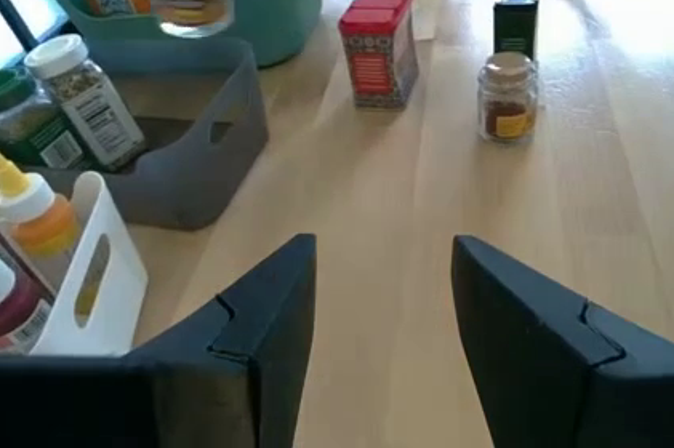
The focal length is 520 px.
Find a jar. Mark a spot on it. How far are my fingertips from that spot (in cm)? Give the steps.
Where the fingertips would meet: pixel (382, 257), depth ≈ 11.0 cm
Jar: pixel (509, 90), depth ≈ 35.3 cm
Forward = object depth - fingertip depth = 35.3 - 11.0 = 24.3 cm
Right of the fingertips ≈ 10.9 cm
Down from the fingertips ≈ -7.1 cm
Straight-line distance = √(forward² + right² + down²) = √(24.3² + 10.9² + (-7.1)²) = 27.6 cm
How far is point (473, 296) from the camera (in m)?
0.091
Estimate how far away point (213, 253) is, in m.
0.359
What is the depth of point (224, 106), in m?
0.366
